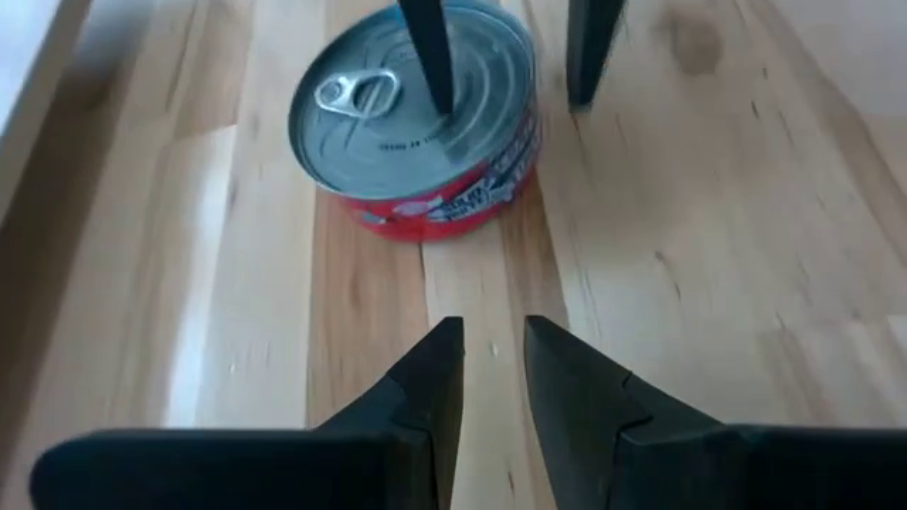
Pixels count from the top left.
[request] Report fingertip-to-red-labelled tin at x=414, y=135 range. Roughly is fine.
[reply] 67 millimetres
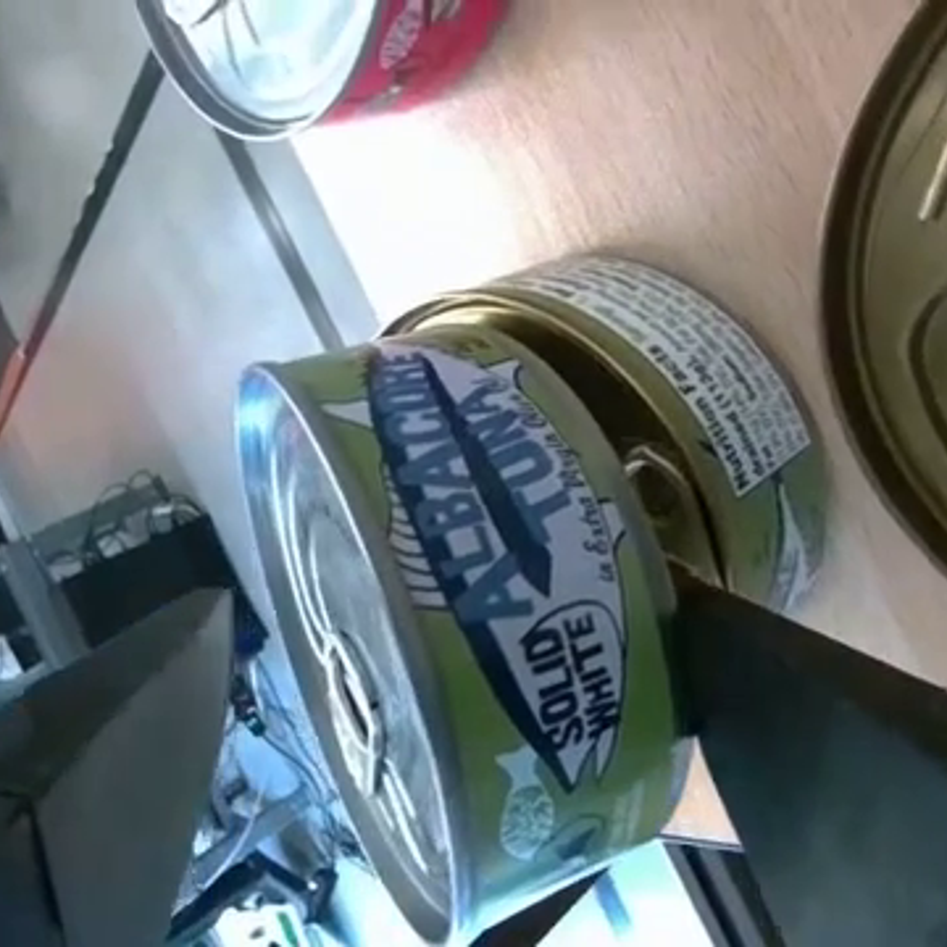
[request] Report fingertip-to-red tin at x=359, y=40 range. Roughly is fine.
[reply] 94 millimetres
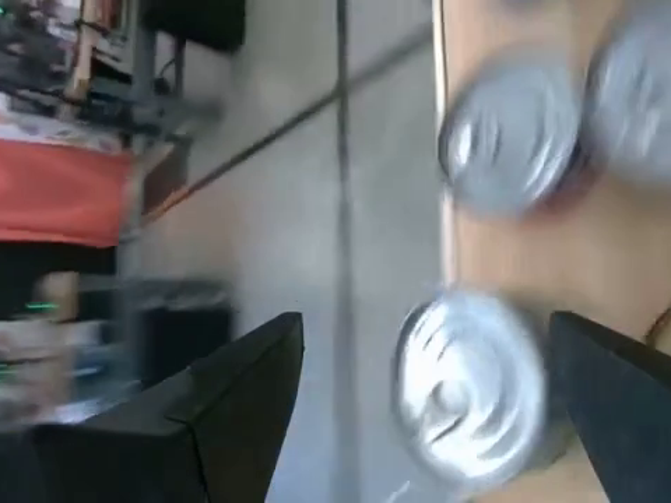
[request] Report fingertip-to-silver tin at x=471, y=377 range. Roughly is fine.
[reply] 91 millimetres
